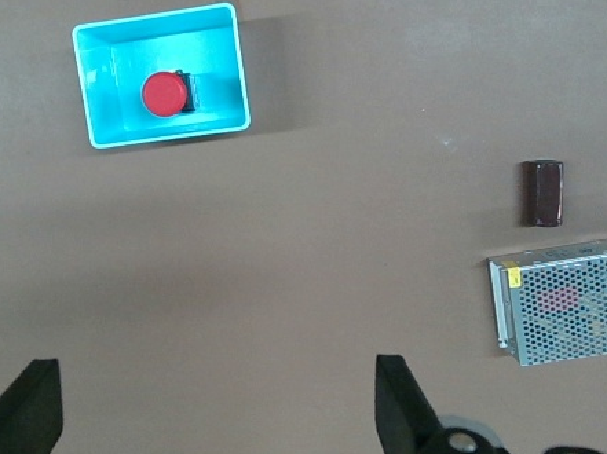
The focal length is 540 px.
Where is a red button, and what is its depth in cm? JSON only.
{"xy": [165, 94], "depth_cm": 46.2}
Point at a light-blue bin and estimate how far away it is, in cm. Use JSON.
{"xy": [190, 41], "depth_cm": 53.0}
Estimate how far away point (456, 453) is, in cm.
10.1
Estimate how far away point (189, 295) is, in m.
0.566
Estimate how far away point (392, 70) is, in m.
0.518
